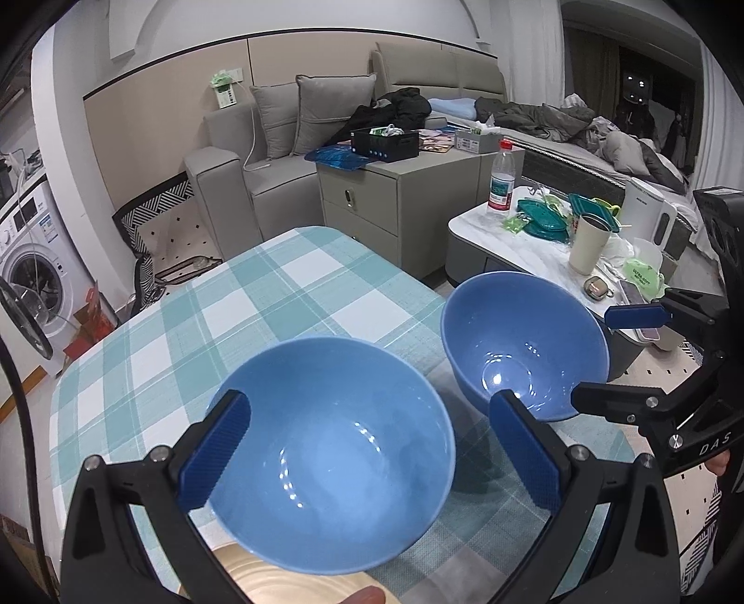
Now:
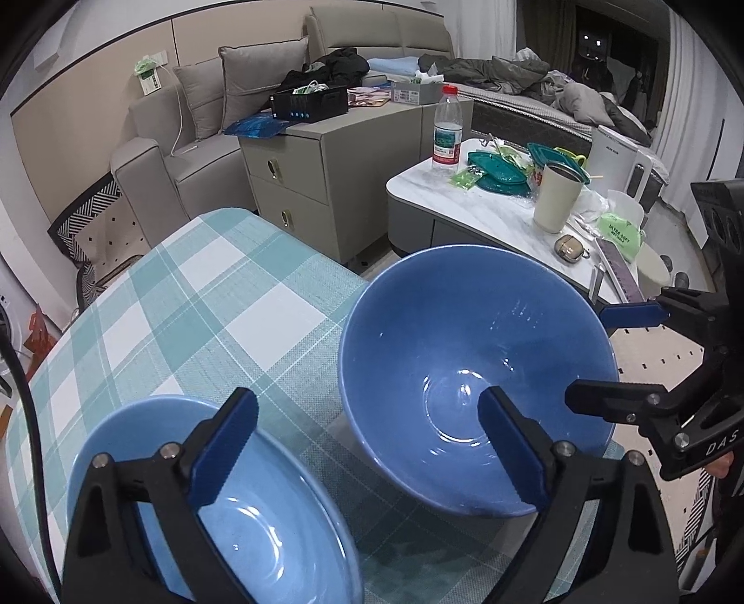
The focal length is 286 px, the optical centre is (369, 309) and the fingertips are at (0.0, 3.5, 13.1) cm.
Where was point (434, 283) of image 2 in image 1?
[491, 299]
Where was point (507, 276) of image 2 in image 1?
[543, 301]
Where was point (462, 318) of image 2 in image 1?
[507, 328]
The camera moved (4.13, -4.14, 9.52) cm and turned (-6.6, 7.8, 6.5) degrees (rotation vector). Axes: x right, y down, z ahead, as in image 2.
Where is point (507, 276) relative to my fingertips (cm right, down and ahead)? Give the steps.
Same point in image 1: (543, 301)
Lens distortion: too large to triangulate
Depth ≈ 17.8 cm
Right of the camera ≈ 9.4 cm
Down from the camera ≈ -2.2 cm
From the fingertips = (right, down, depth) - fingertips = (9.4, -2.2, 17.8) - (0.0, 3.5, 13.1) = (9.4, -5.7, 4.7) cm
Is that point where the fingertips would close? no
